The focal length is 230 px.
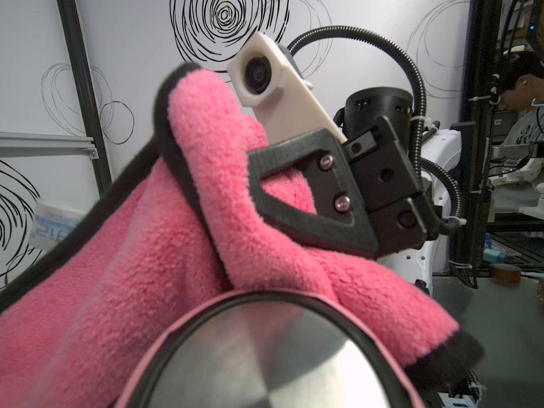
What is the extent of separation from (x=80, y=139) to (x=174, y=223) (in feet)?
2.60

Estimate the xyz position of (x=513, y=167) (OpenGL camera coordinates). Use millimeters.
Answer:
(536, 77, -514)

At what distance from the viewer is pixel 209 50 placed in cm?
60.9

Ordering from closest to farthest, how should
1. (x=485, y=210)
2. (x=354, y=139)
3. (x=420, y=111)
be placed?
(x=354, y=139) → (x=420, y=111) → (x=485, y=210)

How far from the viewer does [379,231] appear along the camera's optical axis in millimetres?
114

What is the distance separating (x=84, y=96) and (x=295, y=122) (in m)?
0.81

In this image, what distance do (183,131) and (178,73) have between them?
18 millimetres

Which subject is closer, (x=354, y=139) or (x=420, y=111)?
(x=354, y=139)

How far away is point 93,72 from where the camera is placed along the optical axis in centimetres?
67.0

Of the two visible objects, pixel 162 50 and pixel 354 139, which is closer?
pixel 354 139

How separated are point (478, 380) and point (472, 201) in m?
0.38

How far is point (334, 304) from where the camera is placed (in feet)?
0.20

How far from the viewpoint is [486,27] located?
489 millimetres

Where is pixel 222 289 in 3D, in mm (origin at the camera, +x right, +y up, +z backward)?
(-15, -24, -69)

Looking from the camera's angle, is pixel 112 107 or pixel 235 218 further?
pixel 112 107

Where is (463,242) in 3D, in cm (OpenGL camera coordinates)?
(49.4, -9.4, -59.3)

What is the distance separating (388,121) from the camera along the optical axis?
4.78 inches

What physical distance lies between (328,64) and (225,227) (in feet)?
2.06

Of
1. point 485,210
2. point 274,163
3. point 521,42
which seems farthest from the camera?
point 485,210

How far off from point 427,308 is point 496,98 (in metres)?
0.68

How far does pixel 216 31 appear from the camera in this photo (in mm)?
596

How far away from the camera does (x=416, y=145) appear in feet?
0.61

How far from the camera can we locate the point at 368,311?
6.9 cm
